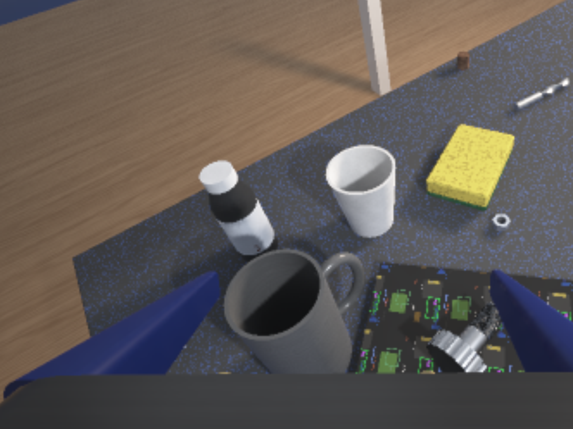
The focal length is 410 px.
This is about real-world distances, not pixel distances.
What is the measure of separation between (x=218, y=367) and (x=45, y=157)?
231.1 cm

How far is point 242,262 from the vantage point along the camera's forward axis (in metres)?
0.48

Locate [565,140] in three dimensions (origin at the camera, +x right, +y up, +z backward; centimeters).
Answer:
(34.7, 9.3, -44.8)

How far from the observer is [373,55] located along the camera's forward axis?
186.5cm

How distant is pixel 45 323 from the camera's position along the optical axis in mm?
1673

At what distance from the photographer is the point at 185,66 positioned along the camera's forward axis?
272.9 centimetres

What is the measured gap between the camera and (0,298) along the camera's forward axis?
1.82m

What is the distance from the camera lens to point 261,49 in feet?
8.70

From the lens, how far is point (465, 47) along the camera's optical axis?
2.11 metres

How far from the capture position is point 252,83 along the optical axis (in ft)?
7.87

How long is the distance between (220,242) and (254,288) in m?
0.17

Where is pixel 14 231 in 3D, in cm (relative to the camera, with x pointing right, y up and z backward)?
(-107.7, -6.1, -206.3)
